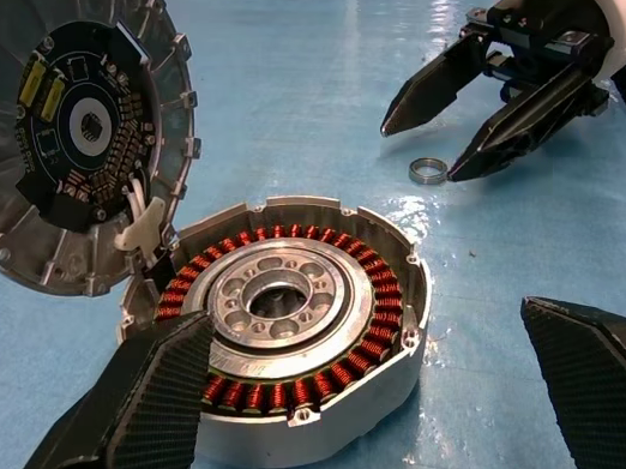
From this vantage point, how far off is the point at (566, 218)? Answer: Approx. 8 inches.
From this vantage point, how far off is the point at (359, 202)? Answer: Approx. 9 inches.
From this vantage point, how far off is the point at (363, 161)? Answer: Approx. 10 inches.
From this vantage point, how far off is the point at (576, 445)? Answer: Approx. 3 inches.
